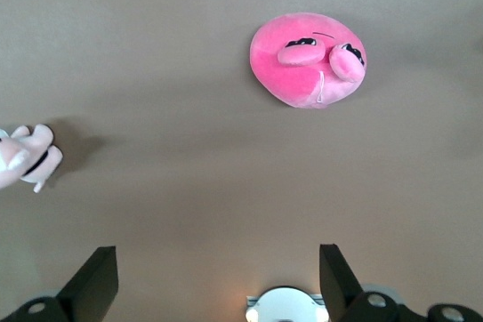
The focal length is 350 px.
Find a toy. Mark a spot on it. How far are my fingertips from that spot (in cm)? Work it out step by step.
Where the fingertips would meet: at (218, 250), depth ~ 16.4 cm
Toy: at (307, 57), depth ~ 45.7 cm
Ahead = object depth - fingertip depth = 45.7 - 16.4 = 29.3 cm
Right of the fingertips ~ 9.8 cm
Down from the fingertips ~ -15.0 cm
Total distance = sqrt(ahead**2 + right**2 + down**2) = sqrt(29.3**2 + 9.8**2 + (-15.0)**2) = 34.3 cm
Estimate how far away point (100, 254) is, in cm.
13.6
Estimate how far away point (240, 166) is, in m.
0.71
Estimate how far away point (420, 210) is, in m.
0.70
